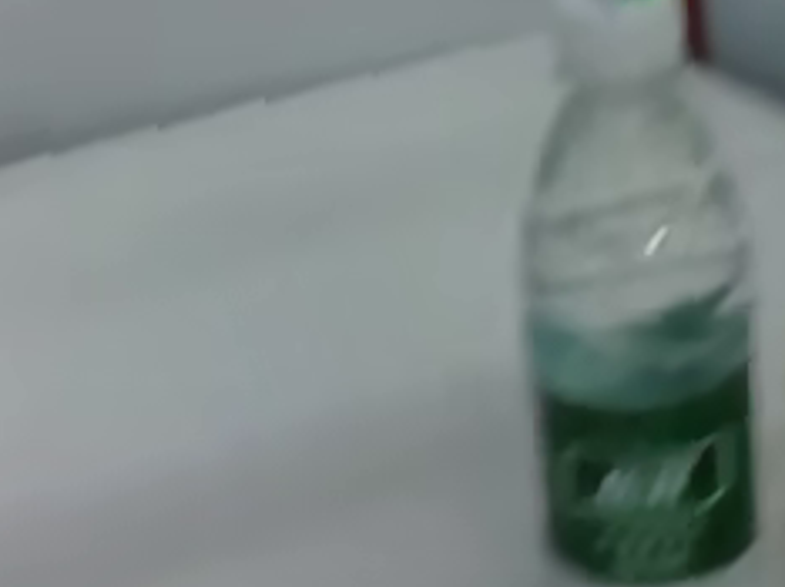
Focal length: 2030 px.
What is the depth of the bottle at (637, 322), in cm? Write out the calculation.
Physical span ≈ 5.6 cm
Endpoints: (529, 326), (750, 318)
Span in the image = sqrt((750 - 529)^2 + (326 - 318)^2) = 221 px
Depth = focal length * physical span / span in the image = 2030 * 5.6 / 221 = 51.4 cm
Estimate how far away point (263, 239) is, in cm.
83.2
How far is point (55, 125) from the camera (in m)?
0.953
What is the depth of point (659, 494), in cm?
51.4
